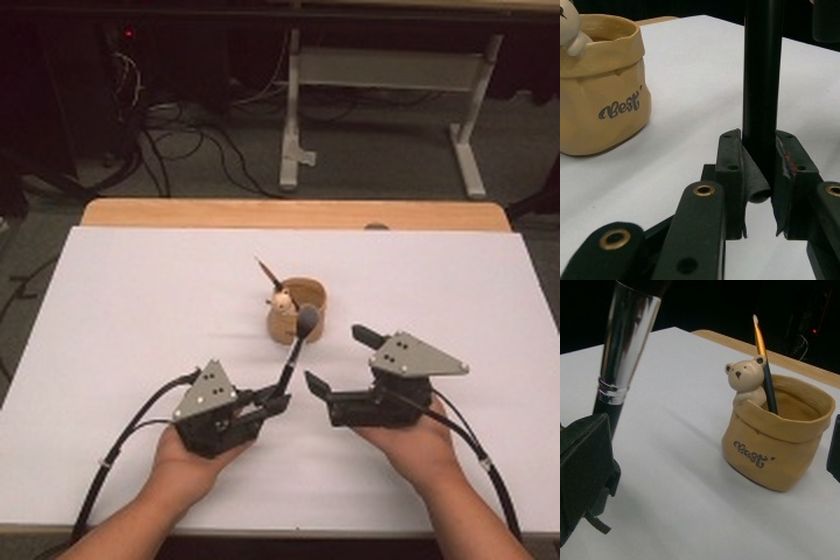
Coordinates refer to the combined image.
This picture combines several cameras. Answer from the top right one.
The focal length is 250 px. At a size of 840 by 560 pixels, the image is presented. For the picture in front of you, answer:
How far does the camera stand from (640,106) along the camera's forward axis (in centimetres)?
20.0

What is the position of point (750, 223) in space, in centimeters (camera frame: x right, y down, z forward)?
(3.1, 5.0, 14.9)

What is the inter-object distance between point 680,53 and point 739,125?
187mm

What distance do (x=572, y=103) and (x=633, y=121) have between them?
0.046 m

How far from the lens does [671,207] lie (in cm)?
15.8

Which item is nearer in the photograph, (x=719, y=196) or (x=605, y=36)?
(x=719, y=196)

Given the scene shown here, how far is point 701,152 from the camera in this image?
20.0cm

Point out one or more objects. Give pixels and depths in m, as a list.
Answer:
- tan pot (585, 88): 0.163 m

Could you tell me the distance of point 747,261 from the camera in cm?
13.1

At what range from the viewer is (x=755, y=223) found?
0.149 metres

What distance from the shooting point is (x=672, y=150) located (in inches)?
7.93

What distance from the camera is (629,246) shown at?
5.7cm

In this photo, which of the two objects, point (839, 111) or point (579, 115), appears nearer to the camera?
point (579, 115)

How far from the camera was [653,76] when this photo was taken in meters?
0.304

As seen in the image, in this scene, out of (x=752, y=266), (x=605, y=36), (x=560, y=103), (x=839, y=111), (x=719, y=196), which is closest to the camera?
(x=719, y=196)

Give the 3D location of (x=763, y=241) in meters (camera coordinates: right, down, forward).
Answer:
(0.036, 0.057, 0.140)

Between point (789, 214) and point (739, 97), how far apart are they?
0.696ft
